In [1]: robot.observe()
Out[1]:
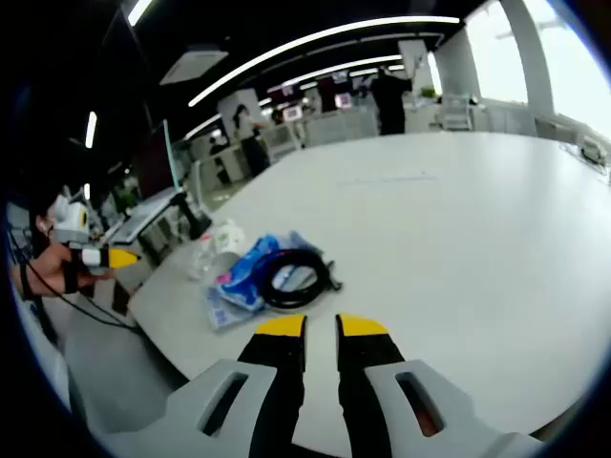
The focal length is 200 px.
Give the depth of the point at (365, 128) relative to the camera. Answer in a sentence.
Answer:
By my estimate, the point at (365, 128) is 1051 mm from the camera.
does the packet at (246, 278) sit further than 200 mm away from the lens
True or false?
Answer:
true
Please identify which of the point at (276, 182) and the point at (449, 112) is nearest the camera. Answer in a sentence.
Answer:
When the point at (276, 182) and the point at (449, 112) are compared by distance to the camera, the closer is the point at (276, 182).
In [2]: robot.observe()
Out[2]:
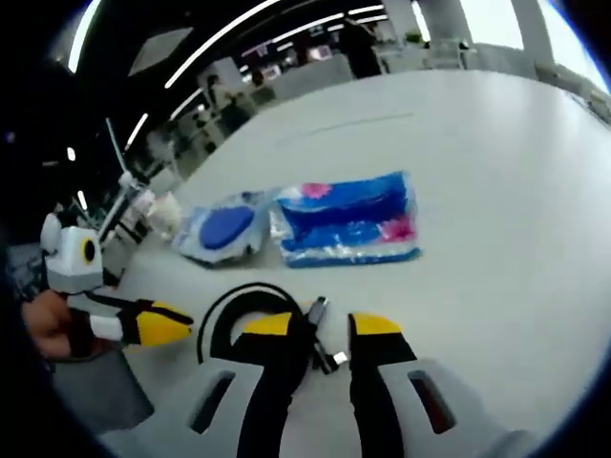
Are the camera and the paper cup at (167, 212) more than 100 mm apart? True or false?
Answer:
true
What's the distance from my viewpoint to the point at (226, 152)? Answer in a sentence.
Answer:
In this image, the depth of the point at (226, 152) is roughly 637 mm.
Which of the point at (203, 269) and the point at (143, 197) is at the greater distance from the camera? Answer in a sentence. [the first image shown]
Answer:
Comparing the point at (143, 197) and the point at (203, 269), the more distant object is the point at (143, 197).
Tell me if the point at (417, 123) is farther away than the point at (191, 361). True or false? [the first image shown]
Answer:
true
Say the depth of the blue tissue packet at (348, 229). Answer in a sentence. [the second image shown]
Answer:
The camera depth at the blue tissue packet at (348, 229) is 179 mm.
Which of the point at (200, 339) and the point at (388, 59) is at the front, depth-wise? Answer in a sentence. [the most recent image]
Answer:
Of the two, the point at (200, 339) and the point at (388, 59), the one nearest the camera is the point at (200, 339).
